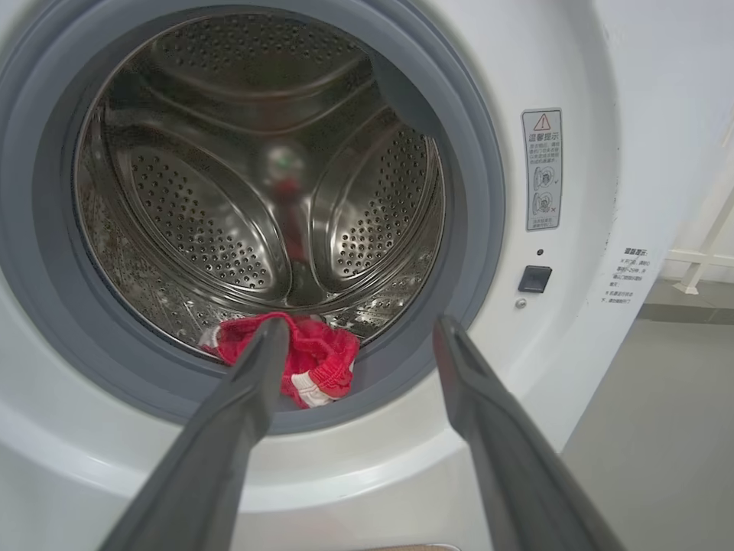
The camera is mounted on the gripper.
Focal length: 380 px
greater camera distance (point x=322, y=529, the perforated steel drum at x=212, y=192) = the perforated steel drum at x=212, y=192
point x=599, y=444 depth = 0.76 metres
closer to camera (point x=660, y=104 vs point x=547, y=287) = point x=660, y=104
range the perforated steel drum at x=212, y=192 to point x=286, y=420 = 0.36 metres
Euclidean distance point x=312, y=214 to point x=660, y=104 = 0.42 metres
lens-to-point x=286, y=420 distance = 0.31 metres
